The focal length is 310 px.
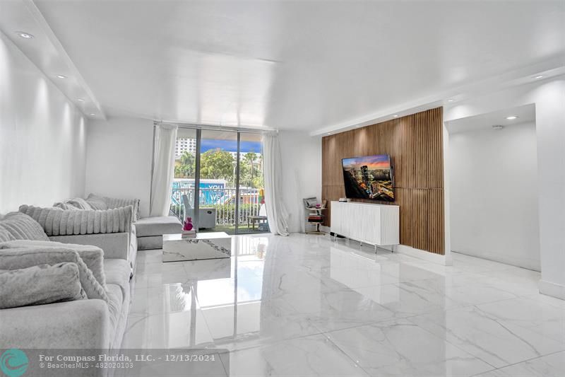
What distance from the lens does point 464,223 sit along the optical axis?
5.86 meters

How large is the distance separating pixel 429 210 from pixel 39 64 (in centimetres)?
582

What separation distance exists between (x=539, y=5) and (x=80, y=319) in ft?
12.3

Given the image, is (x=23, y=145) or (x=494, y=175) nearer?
(x=23, y=145)

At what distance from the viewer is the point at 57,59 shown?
3285 millimetres

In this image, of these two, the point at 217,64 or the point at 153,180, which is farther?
the point at 153,180

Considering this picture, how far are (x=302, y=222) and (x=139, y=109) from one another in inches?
190

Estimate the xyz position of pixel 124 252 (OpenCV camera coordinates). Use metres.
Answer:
(-1.67, 0.67, 3.24)

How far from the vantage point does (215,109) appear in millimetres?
5945

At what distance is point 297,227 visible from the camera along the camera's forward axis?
838cm

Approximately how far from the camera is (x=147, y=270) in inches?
170

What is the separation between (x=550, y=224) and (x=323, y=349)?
10.7 ft

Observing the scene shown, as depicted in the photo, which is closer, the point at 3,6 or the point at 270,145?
the point at 3,6

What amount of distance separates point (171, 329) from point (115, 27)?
2806 mm

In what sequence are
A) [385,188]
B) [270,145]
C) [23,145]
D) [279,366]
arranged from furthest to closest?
[270,145], [385,188], [23,145], [279,366]

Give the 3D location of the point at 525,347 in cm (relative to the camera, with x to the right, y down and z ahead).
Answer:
(186, 121, 234)

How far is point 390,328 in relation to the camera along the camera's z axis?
2629mm

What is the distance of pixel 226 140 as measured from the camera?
25.7 feet

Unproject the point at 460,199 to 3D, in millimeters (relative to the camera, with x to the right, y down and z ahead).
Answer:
(3454, 205, 5930)

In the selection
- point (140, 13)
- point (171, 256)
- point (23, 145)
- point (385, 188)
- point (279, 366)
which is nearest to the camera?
point (279, 366)

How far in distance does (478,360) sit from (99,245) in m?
3.46

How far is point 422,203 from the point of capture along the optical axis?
17.6 ft

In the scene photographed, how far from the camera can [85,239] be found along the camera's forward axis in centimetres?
309
